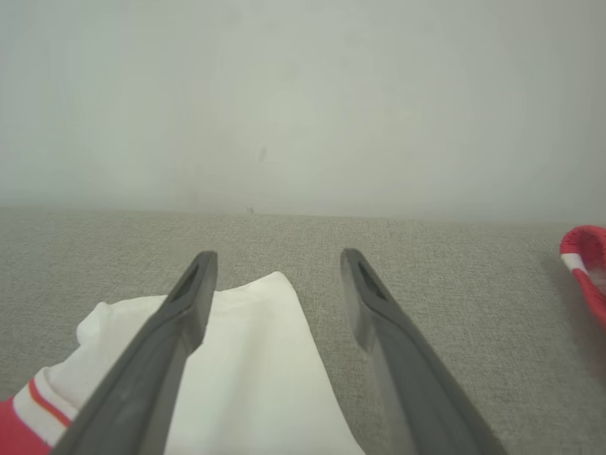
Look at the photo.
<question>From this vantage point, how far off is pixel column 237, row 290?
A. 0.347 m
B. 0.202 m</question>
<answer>B. 0.202 m</answer>
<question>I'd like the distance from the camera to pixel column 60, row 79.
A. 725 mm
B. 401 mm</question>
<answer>B. 401 mm</answer>
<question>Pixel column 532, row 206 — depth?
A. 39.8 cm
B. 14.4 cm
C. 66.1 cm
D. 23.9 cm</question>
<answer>A. 39.8 cm</answer>
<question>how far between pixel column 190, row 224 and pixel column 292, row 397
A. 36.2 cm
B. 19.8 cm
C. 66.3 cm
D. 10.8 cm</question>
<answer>B. 19.8 cm</answer>
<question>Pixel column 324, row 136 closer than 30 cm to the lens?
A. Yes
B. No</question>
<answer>B. No</answer>
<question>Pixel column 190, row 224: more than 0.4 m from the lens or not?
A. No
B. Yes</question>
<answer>A. No</answer>
